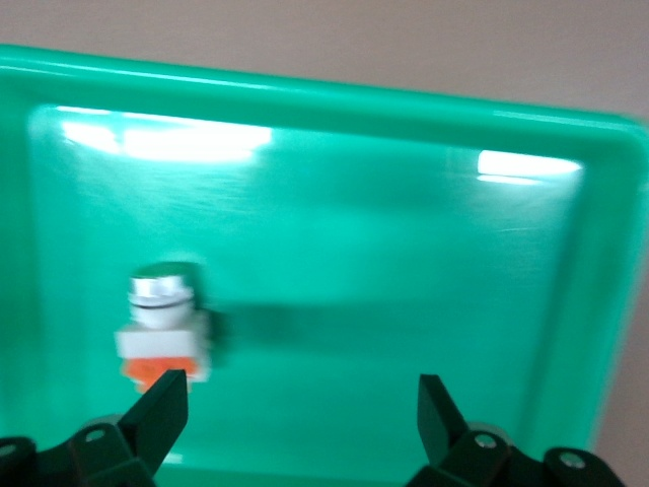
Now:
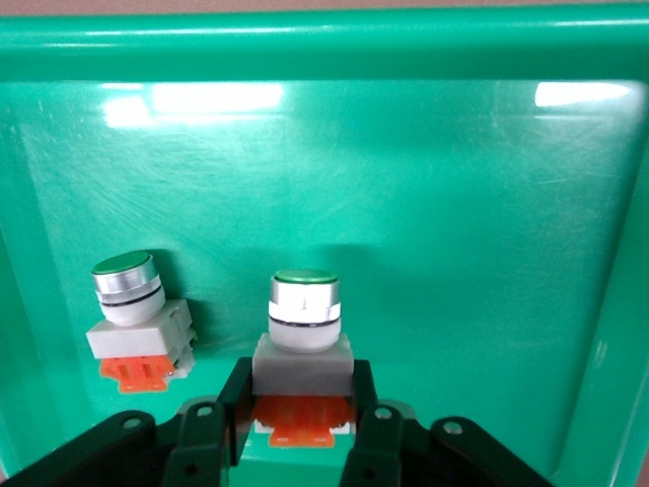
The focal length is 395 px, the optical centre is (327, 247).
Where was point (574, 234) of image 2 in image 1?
[533, 272]
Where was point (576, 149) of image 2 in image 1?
[536, 206]
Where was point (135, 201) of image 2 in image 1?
[174, 218]
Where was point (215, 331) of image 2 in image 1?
[232, 341]
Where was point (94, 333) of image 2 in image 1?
[122, 333]
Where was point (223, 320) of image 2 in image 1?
[238, 330]
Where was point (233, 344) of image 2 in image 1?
[248, 354]
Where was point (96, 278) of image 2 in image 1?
[135, 281]
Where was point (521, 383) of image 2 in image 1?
[489, 395]
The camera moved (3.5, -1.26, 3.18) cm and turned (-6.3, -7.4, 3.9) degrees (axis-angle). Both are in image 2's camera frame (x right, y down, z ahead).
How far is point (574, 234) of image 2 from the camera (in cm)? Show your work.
Match in image 1: (533, 272)
Lens distortion: small
Without the rotation = (533, 272) rotated by (6.3, 7.4, -3.9) degrees = (603, 212)
Parallax in x = 603 - 574 = 29 px
Pixels from centre = 603 - 327 = 276 px
Depth = (focal length × move right - pixels from centre × move ahead) / parallax = (395 × 3.5 - 276 × 3.18) / 29 = (1382.5 - 877.68) / 29 = 504.82 / 29 = 17.4 cm
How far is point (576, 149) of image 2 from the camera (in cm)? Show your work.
Match in image 1: (536, 206)
Lens distortion: small
Without the rotation = (536, 206) rotated by (6.3, 7.4, -3.9) degrees = (607, 138)
Parallax in x = 607 - 576 = 31 px
Pixels from centre = 607 - 327 = 280 px
Depth = (focal length × move right - pixels from centre × move ahead) / parallax = (395 × 3.5 - 280 × 3.18) / 31 = (1382.5 - 890.4) / 31 = 492.1 / 31 = 15.9 cm
